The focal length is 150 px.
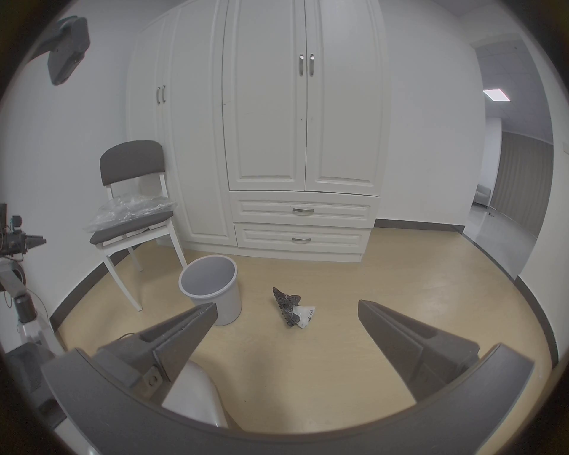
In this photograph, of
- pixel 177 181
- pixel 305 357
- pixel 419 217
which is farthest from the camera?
pixel 419 217

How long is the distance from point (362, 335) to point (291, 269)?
0.511 meters

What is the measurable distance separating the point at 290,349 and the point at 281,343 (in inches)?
1.67

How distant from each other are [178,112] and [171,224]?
608 mm

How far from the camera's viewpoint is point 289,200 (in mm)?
765

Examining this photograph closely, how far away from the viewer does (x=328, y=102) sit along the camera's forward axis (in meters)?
0.541

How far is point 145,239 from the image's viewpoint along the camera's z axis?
0.503 meters

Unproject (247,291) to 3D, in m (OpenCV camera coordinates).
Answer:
(-0.188, 0.326, 0.737)

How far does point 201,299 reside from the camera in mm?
432

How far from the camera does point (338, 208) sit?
75.2cm

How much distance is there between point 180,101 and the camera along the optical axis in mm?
565

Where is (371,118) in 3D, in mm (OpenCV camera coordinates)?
(392, -493, 546)

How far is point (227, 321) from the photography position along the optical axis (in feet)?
1.804

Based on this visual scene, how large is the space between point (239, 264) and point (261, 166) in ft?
1.947

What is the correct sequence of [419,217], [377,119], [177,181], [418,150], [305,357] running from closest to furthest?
[305,357] < [377,119] < [177,181] < [418,150] < [419,217]

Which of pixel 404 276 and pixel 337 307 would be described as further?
pixel 404 276

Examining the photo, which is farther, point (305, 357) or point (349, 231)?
point (349, 231)

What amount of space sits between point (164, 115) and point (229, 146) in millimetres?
471

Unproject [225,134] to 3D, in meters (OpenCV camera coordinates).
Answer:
(-0.286, -0.453, 0.648)

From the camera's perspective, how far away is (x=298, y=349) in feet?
1.576

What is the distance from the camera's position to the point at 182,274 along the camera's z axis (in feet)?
1.666

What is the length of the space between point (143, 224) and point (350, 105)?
0.994m

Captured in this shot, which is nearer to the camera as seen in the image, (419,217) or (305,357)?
(305,357)
